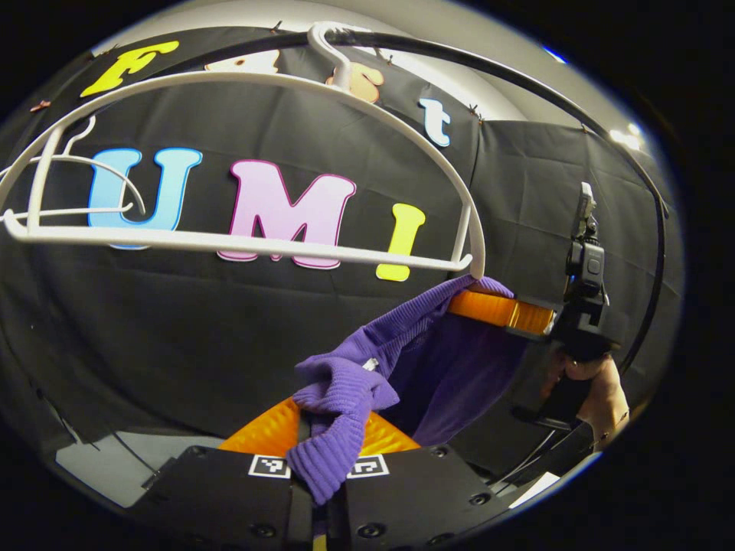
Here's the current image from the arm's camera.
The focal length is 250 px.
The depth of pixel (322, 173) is 24.7in.
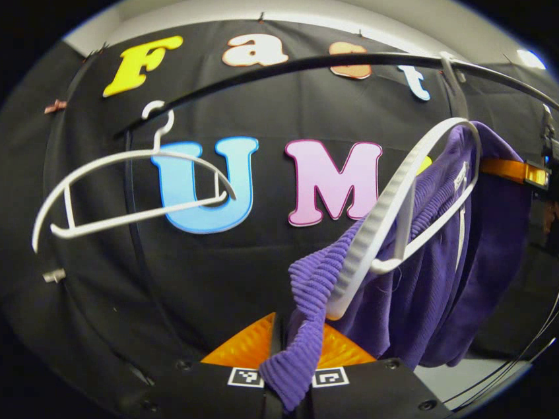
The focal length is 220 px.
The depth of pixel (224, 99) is 22.4in.
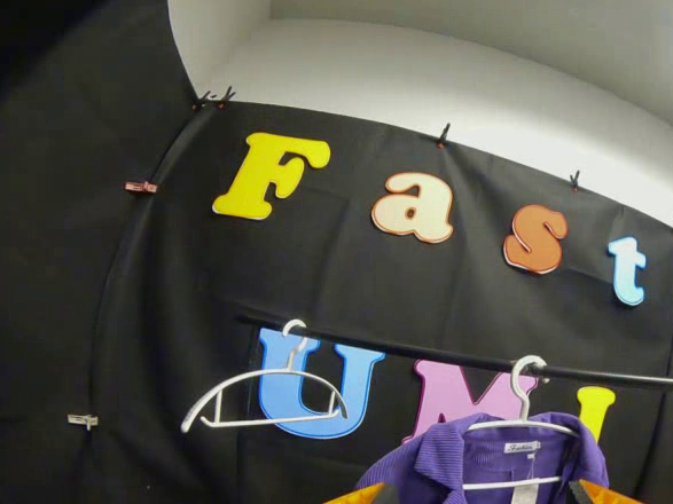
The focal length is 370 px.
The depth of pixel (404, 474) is 12.9in.
